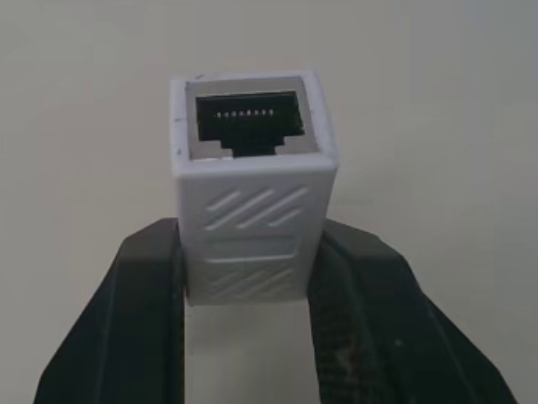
Prompt: Guess the length of the coupler. Give it in centimetres. Just the number.
Response: 3.5

Prompt: Estimate the coupler's real width, not how big it looks in the image. Give it in centimetres. Just the number.
Response: 2.0

Prompt: How far from the camera would you say the coupler is? Give it in centimetres. Just the number.
Response: 8.0

